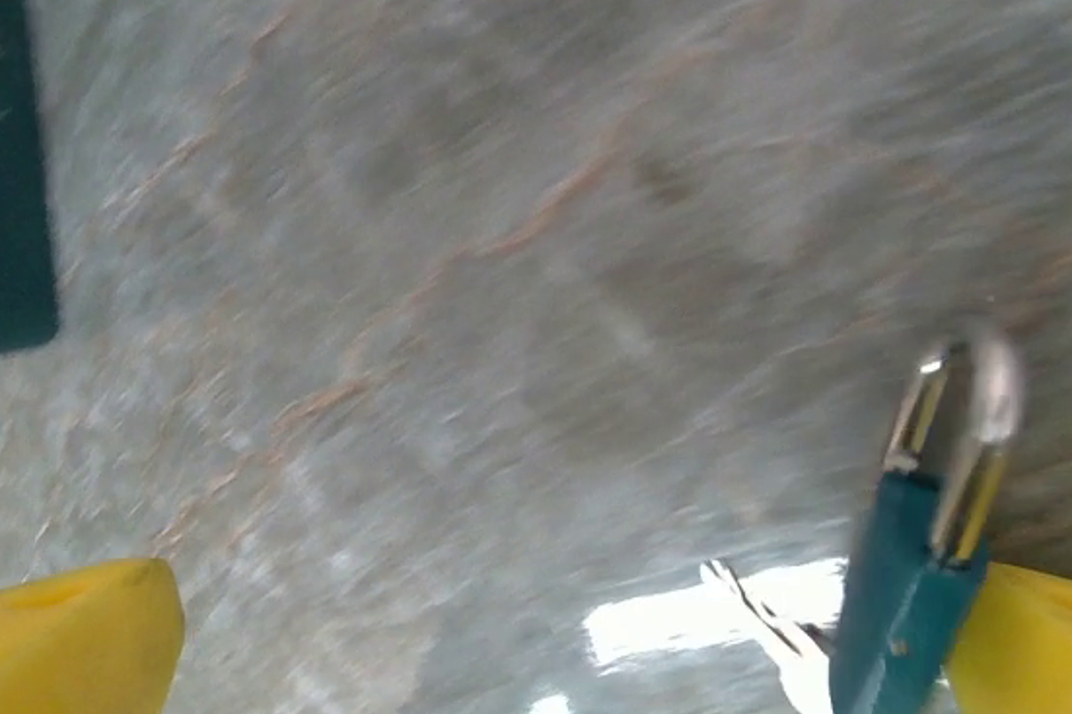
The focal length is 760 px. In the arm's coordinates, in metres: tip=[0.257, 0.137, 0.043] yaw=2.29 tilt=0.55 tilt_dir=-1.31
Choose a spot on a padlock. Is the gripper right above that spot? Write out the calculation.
Padlock: pixel (901, 611)
Where the gripper would land: (644, 507)
Error right in the image ≈ 0.037 m
Error up in the image ≈ 0.002 m
Image right, in the arm's axes = (cos(yaw), sin(yaw)) = (cos(2.29), sin(2.29)) = (-0.659, 0.752)
Image up, in the arm's axes = (-sin(yaw), cos(yaw)) = (-0.752, -0.659)
Move = error right × image right + error up × image up = 0.037 × (-0.659, 0.752) + 0.002 × (-0.752, -0.659) = (-0.026, 0.027) m
Target = tip + move = (0.257, 0.137) + (-0.026, 0.027) = (0.231, 0.164) m
Distance to move = √((-0.026)² + 0.027²) = 0.037 m
Lined up (within 0.02 m)? 0.037 ≥ 0.02, so no
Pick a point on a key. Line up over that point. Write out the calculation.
Key: pixel (769, 627)
Where the gripper would land: (644, 507)
Error right in the image ≈ 0.019 m
Error up in the image ≈ -0.015 m
Image right, in the arm's axes = (cos(yaw), sin(yaw)) = (cos(2.29), sin(2.29)) = (-0.659, 0.752)
Image up, in the arm's axes = (-sin(yaw), cos(yaw)) = (-0.752, -0.659)
Move = error right × image right + error up × image up = 0.019 × (-0.659, 0.752) + (-0.015) × (-0.752, -0.659) = (-0.001, 0.024) m
Target = tip + move = (0.257, 0.137) + (-0.001, 0.024) = (0.256, 0.161) m
Distance to move = √((-0.001)² + 0.024²) = 0.024 m
Lined up already (within 0.02 m)? 0.024 ≥ 0.02, so no
